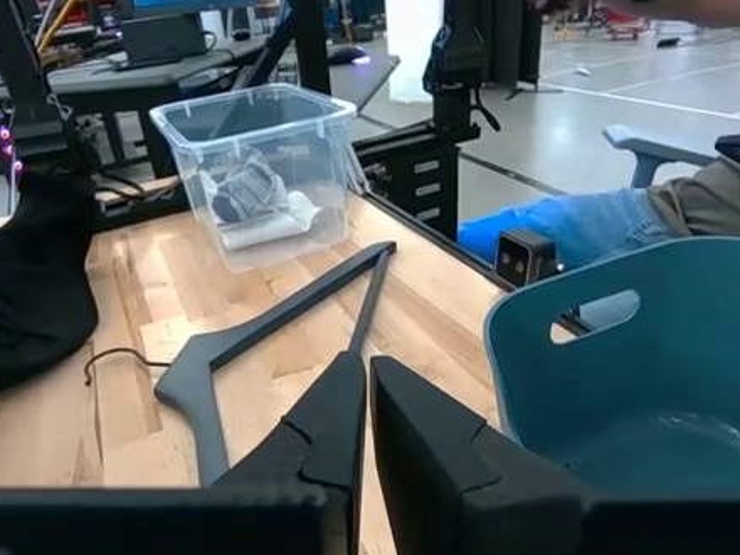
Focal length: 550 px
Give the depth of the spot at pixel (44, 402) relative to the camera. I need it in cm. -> 42.4 cm.
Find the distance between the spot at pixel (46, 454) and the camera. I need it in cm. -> 37.5 cm.
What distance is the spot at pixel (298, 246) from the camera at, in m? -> 0.609 m.
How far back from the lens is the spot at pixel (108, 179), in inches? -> 32.0 in.
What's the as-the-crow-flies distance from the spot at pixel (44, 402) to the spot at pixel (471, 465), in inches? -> 18.3 in.
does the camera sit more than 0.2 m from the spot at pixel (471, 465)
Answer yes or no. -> No.
